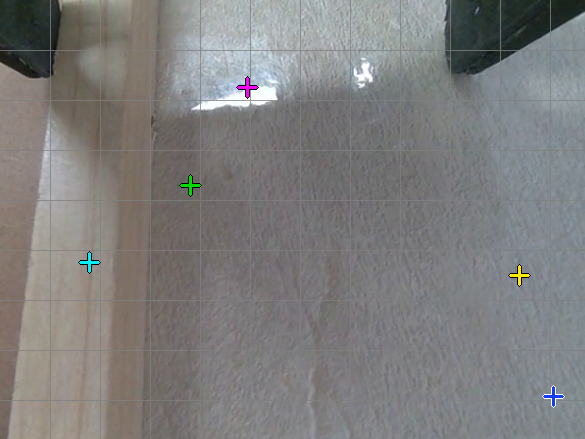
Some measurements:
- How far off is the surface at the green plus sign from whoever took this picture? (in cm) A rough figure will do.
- The depth of the surface at the green plus sign is 9cm.
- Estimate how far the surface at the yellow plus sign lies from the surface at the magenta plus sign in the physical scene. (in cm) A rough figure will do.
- The distance from the surface at the magenta plus sign to the surface at the yellow plus sign is 6cm.
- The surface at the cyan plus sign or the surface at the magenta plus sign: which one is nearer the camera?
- Between the surface at the cyan plus sign and the surface at the magenta plus sign, the one that comes first in depth is the surface at the cyan plus sign.
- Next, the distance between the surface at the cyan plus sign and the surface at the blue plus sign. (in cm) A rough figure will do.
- Going straight from the surface at the cyan plus sign to the surface at the blue plus sign covers 8cm.
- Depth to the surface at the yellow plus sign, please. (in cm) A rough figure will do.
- Along the camera's viewing axis, the surface at the yellow plus sign is 8cm out.
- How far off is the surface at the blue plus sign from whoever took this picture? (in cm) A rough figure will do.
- The camera sees the surface at the blue plus sign at a depth of 8cm.
